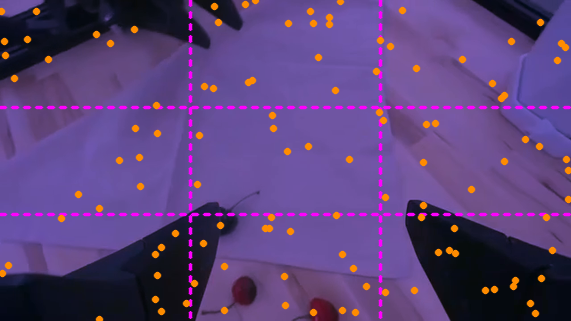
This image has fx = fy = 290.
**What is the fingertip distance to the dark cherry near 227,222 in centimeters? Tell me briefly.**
Distance is 17.1 cm.

